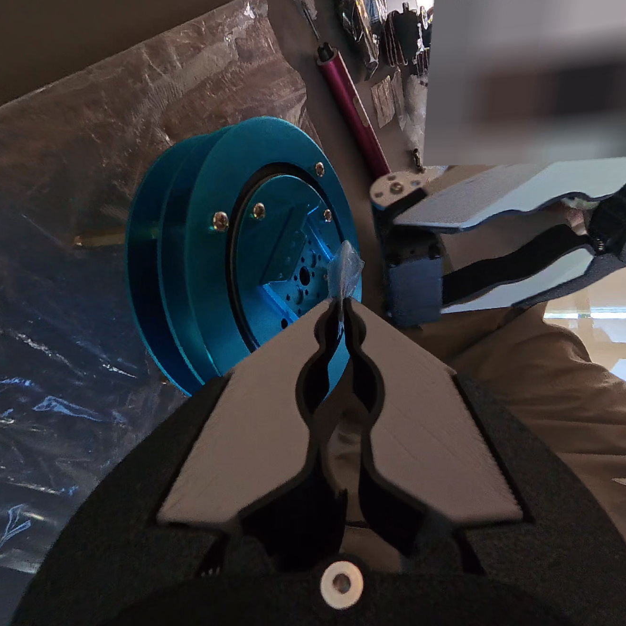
**Question:** Which one's further back, the servo near column 413, row 290 or the magenta screwdriver near column 351, row 104?
[A] the servo
[B] the magenta screwdriver
**Answer:** B

**Question:** Which one's further back, the surface at column 553, row 263 or the surface at column 366, row 222?
[A] the surface at column 366, row 222
[B] the surface at column 553, row 263
**Answer:** A

**Question:** Which one's further back, the surface at column 247, row 512 or the surface at column 309, row 267?
[A] the surface at column 309, row 267
[B] the surface at column 247, row 512
**Answer:** A

**Question:** Which one's further back, the surface at column 95, row 83 or the surface at column 623, row 173?
[A] the surface at column 623, row 173
[B] the surface at column 95, row 83
**Answer:** B

**Question:** From the camera, how far is the surface at column 114, row 274?
[A] 84 mm
[B] 176 mm
**Answer:** B

